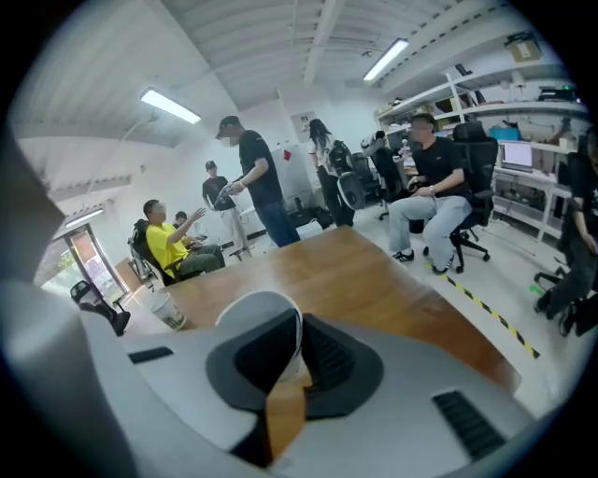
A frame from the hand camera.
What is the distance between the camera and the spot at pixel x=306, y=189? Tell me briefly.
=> Maybe 2.46 m.
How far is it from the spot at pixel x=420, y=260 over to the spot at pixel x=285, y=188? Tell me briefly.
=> About 2.19 m.
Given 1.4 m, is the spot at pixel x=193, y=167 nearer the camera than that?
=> No.
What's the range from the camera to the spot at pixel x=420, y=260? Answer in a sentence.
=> It's roughly 1.07 m from the lens.
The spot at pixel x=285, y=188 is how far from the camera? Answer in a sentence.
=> The camera is 2.38 m from the spot at pixel x=285, y=188.
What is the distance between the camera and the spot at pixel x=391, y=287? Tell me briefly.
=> Roughly 0.23 m.
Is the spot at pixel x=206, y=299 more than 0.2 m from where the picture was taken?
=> Yes.
